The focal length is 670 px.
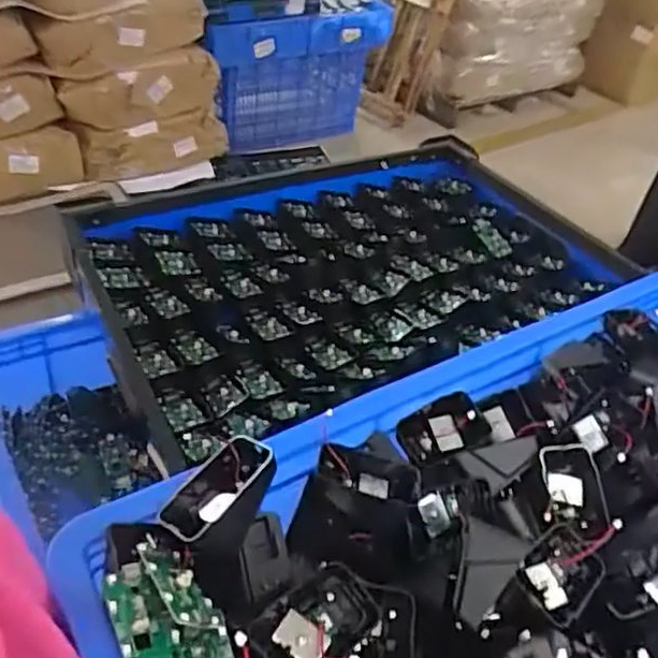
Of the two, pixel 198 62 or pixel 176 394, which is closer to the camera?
pixel 176 394

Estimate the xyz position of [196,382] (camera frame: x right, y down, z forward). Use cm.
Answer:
(-13.5, 5.5, 68.9)

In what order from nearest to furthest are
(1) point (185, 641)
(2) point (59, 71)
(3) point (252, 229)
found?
(1) point (185, 641), (3) point (252, 229), (2) point (59, 71)

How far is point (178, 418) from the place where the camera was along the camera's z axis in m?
0.652

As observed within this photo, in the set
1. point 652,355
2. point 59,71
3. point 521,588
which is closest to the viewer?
point 521,588

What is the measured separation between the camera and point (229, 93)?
7.848ft

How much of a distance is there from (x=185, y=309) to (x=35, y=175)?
1519 millimetres

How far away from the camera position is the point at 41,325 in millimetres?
739

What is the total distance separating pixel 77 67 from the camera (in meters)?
1.950

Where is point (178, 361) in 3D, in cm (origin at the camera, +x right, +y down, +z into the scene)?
(-15.8, 3.3, 70.4)

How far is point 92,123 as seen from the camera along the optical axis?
206.3 cm

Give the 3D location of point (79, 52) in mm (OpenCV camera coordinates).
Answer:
(-737, -819, 1928)

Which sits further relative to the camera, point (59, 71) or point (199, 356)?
point (59, 71)

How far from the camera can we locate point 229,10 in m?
2.245

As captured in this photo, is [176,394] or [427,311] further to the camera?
[427,311]

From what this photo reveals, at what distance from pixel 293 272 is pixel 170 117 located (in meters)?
1.637

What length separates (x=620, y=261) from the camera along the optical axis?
892mm

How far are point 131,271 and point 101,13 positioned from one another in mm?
1606

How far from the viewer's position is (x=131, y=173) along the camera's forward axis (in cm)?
222.9

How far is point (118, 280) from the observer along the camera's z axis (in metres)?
0.753

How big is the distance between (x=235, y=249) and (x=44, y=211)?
138.4cm

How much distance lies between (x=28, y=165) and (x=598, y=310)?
188.0 cm

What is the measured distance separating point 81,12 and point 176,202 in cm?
156.6
